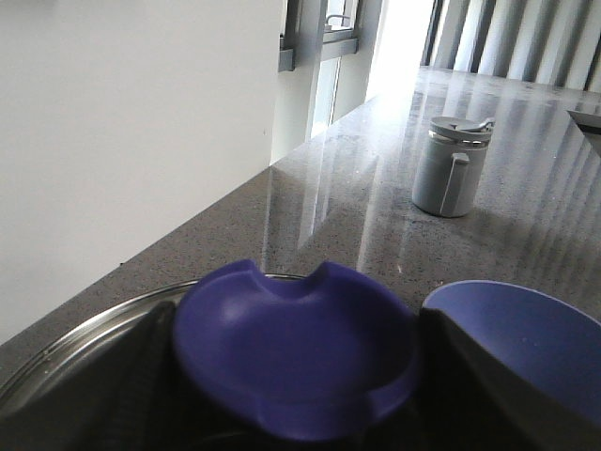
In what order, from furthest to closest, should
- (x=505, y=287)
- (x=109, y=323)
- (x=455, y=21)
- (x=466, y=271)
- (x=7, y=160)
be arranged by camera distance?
(x=455, y=21)
(x=466, y=271)
(x=505, y=287)
(x=7, y=160)
(x=109, y=323)

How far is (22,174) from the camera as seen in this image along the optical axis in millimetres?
322

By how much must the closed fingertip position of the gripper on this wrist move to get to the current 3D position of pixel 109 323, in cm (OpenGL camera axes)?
(-7.5, -1.3, -6.6)

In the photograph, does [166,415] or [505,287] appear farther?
[505,287]

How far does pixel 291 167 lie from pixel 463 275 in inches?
13.26

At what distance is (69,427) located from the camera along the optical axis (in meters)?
0.063

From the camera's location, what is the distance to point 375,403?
8.3cm

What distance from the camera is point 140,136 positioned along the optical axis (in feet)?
1.406

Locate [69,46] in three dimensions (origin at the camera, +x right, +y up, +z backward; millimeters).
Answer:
(-165, 113, -331)

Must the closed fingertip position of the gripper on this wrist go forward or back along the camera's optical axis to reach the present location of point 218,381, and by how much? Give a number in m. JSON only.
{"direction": "back", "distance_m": 0.030}

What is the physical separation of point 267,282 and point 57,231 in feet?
1.011

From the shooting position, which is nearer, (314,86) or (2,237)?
(2,237)

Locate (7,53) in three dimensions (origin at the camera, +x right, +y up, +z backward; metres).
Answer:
(-0.183, 0.096, -0.291)

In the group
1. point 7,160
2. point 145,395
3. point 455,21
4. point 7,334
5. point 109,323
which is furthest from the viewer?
point 455,21

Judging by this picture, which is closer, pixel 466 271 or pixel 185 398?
pixel 185 398

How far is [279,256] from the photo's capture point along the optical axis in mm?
502

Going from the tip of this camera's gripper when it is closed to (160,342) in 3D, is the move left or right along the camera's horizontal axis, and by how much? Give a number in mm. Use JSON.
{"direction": "left", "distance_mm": 27}

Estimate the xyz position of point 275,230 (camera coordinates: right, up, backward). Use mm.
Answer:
(-31, -29, -554)

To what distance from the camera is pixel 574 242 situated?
0.623 m

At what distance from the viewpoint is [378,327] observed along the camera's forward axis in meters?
0.107

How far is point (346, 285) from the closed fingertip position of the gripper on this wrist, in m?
0.018

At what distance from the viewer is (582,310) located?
48.1 centimetres

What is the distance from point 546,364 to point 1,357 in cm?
40.3

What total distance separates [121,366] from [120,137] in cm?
35.9

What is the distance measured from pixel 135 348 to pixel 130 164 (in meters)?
0.367

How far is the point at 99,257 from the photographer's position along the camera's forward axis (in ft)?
1.386

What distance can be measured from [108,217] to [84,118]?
0.314ft
